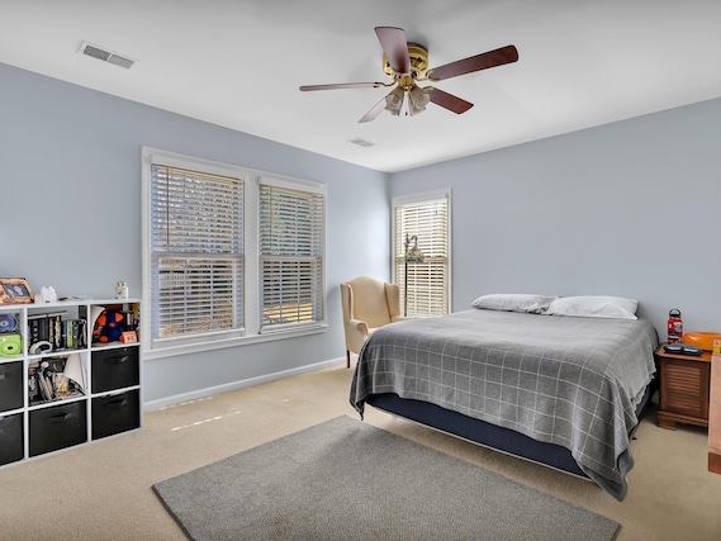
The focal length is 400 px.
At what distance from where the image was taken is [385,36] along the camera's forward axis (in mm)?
1984

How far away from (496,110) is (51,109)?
3.53 m

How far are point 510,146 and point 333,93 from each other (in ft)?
7.69

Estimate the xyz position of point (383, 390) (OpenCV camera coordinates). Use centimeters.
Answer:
(17, 89, 298)

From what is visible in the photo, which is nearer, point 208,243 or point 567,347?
point 567,347

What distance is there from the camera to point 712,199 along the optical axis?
3.27 meters

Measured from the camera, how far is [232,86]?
314 centimetres

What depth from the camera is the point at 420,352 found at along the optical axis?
2772 millimetres

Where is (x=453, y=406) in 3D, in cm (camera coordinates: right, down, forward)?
(60, 87, 256)

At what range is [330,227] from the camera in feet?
16.4

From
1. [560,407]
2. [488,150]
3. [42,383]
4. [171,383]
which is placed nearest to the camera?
[560,407]

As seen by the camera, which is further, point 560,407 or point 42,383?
point 42,383

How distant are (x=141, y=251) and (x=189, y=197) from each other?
2.14 feet

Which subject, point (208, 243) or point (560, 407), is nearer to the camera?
point (560, 407)

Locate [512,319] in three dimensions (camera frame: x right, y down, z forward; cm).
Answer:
(136, 44, 356)

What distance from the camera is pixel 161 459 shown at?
2.66m

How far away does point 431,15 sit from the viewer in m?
2.22

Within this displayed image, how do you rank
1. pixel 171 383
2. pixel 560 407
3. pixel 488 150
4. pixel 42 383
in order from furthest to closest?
pixel 488 150
pixel 171 383
pixel 42 383
pixel 560 407

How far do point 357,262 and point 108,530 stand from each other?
151 inches

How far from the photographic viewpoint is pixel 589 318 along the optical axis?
11.5 feet

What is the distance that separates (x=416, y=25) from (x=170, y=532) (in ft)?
9.60

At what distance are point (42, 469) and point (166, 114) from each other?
2.84 metres

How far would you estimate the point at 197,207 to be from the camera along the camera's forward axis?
3.83 metres
